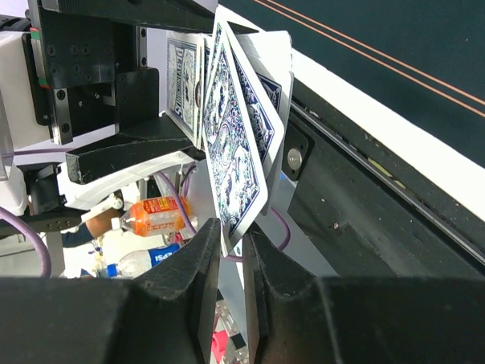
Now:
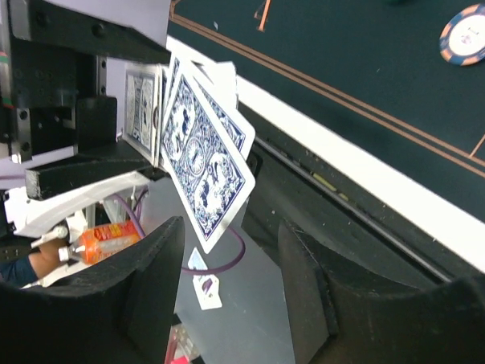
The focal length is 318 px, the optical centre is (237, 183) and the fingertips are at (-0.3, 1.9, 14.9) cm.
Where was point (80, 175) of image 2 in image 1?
[121, 157]
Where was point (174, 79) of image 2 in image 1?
[216, 49]
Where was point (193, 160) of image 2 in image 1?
[223, 148]
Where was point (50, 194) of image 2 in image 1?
[92, 177]
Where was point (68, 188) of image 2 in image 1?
[110, 170]
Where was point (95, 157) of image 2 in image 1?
[135, 137]
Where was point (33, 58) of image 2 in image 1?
[66, 31]
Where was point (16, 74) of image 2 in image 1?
[49, 51]
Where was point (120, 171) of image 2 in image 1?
[162, 152]
